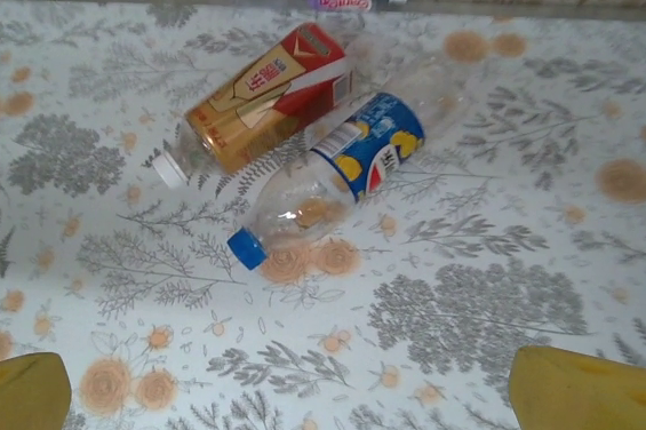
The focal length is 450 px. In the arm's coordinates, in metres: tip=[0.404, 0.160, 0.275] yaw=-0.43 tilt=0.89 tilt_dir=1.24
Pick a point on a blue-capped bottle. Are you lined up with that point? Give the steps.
Blue-capped bottle: at (337, 172)
Where the gripper would land, going straight down: (332, 399)
Gap right in the image ≈ 0.016 m
Gap up in the image ≈ 0.152 m
Image right, in the arm's axes = (cos(yaw), sin(yaw)) = (cos(-0.43), sin(-0.43)) = (0.909, -0.417)
Image up, in the arm's axes = (-sin(yaw), cos(yaw)) = (0.417, 0.909)
Move = gap right × image right + gap up × image up = 0.016 × (0.909, -0.417) + 0.152 × (0.417, 0.909) = (0.078, 0.131) m
Goal = tip + move = (0.404, 0.160) + (0.078, 0.131) = (0.482, 0.291) m
Length of the move = √(0.078² + 0.131²) = 0.152 m
Lined up (within 0.02 m)? 0.152 ≥ 0.02, so no
